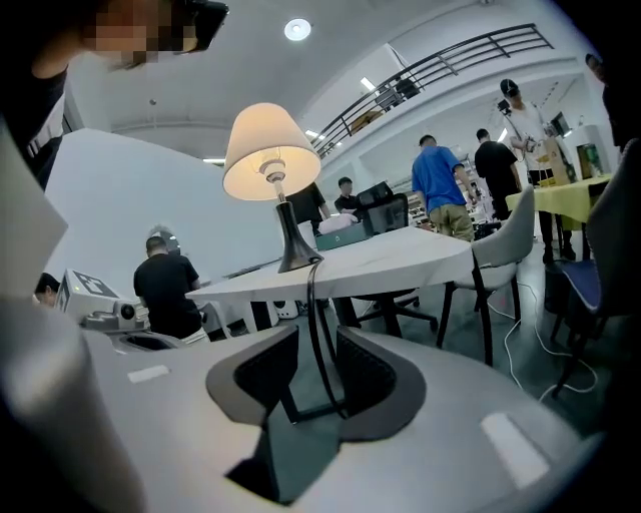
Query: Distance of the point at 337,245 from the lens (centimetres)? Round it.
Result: 64 cm
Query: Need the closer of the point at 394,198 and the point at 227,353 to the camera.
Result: the point at 227,353
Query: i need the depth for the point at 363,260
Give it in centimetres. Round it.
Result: 16 cm
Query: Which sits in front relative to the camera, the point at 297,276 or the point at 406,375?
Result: the point at 406,375
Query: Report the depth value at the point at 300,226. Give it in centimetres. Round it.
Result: 82 cm
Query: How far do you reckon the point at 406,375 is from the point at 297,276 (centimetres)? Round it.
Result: 15 cm
